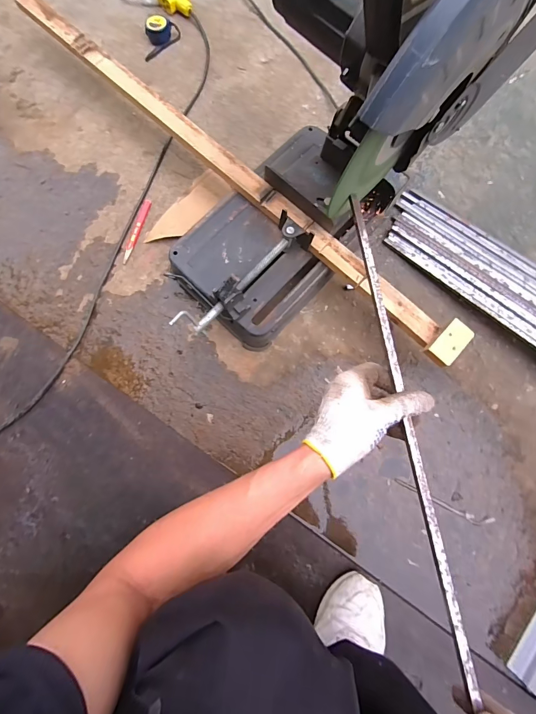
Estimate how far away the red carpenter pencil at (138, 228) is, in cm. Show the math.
Opposite edges: (148, 200), (123, 263)
Actual span parallel to the image plane ~ 14.8 cm
Span in pixels = sqrt((148 - 123)**2 + (263 - 200)**2) = 68 px
Focal length ~ 340 px
Distance from the camera = focal length * actual span / span in pixels = 340 * 14.8 / 68 = 74.0 cm
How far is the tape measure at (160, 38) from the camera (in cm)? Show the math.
Opposite edges: (153, 14), (153, 58)
Actual span parallel to the image plane ~ 11.1 cm
Span in pixels = 58 - 14 = 44 px
Distance from the camera = focal length * actual span / span in pixels = 340 * 11.1 / 44 = 85.8 cm
